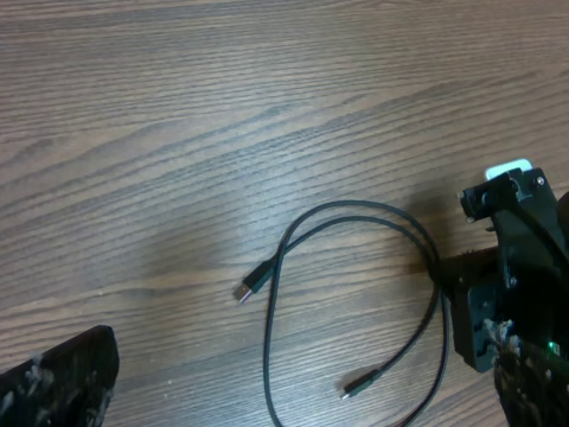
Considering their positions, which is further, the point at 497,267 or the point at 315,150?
the point at 315,150

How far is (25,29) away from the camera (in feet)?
1.00

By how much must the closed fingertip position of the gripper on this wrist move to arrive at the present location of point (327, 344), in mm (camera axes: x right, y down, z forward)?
(31, 79, 235)

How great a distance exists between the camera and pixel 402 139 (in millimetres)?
347

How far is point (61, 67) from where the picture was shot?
30.8 cm

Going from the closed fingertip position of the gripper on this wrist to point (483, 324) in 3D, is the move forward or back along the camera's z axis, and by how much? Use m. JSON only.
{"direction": "forward", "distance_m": 0.145}

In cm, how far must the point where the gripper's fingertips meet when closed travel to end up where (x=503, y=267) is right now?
19.8

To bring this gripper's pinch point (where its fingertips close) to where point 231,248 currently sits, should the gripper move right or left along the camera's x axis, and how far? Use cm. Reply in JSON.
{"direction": "left", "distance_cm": 4.9}

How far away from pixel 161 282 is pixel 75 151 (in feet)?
0.40

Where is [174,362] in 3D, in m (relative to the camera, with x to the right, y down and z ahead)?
(-0.086, 0.118, 0.312)

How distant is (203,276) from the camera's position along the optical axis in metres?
0.32

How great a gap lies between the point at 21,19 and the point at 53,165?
0.371 feet

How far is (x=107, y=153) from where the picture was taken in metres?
0.31

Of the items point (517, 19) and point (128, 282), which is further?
point (517, 19)

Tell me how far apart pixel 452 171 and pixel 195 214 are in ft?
0.78

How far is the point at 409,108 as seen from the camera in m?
0.35

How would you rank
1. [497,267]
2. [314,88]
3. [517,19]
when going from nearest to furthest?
1. [497,267]
2. [314,88]
3. [517,19]

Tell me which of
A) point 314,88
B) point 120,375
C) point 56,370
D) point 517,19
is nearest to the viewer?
point 56,370

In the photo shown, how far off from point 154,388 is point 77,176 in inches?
6.90

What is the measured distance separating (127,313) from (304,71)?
246 millimetres

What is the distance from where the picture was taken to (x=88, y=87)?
1.019ft

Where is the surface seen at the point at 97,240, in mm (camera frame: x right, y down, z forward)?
(-143, 21, 307)

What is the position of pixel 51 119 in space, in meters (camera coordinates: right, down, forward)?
(-0.177, -0.072, 0.306)

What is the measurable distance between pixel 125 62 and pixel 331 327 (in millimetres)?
276

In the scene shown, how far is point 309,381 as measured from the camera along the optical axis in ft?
1.07

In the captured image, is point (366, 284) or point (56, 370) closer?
point (56, 370)

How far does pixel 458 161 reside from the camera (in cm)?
35.5
